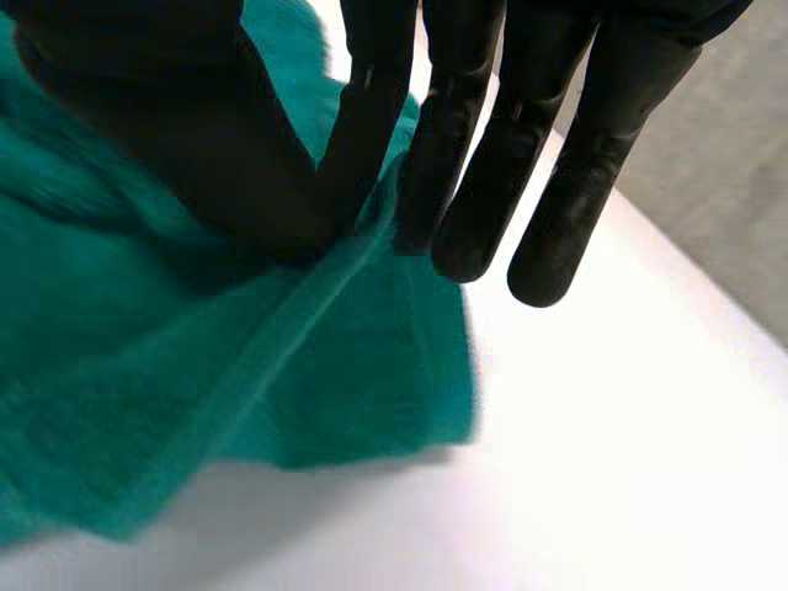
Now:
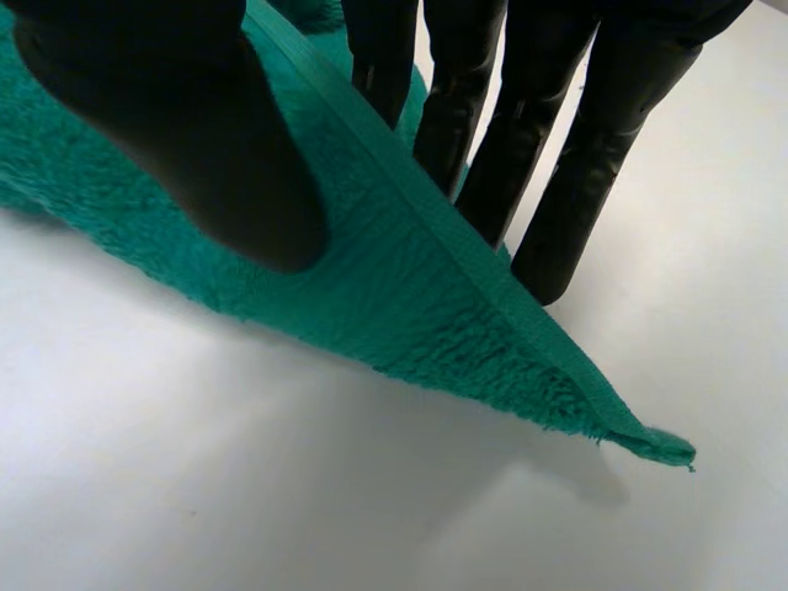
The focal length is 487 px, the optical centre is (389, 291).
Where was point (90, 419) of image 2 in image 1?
out of view
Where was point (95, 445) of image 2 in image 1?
out of view
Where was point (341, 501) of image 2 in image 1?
out of view
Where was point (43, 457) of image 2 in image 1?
out of view
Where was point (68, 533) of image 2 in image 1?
out of view
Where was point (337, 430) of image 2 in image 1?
out of view
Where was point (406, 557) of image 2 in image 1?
out of view
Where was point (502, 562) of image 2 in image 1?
out of view
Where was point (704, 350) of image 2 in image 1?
out of view
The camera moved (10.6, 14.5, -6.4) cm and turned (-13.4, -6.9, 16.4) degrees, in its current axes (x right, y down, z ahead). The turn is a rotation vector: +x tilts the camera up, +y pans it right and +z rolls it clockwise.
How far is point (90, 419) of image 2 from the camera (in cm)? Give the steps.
Same point in image 1: out of view, so can't triangulate
Depth ≈ 13.3 cm
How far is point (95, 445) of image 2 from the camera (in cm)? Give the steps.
Same point in image 1: out of view, so can't triangulate
Depth ≈ 13.0 cm
